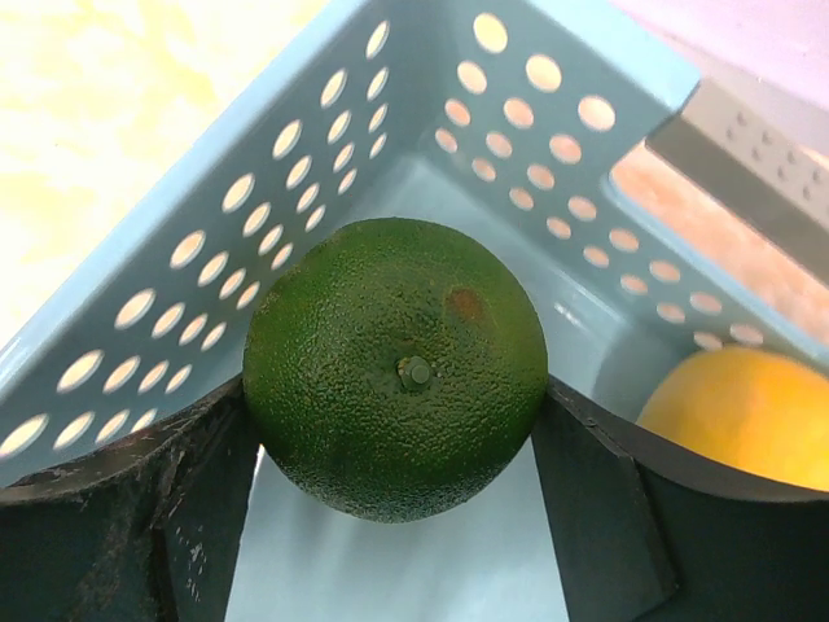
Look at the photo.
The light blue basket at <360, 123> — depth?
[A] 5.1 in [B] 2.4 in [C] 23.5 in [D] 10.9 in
A
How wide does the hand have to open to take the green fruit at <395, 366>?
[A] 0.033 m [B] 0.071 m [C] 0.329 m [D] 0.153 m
B
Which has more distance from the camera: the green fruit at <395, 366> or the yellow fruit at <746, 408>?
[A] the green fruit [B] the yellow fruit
B
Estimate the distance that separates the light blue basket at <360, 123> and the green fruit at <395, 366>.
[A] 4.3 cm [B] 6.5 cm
B
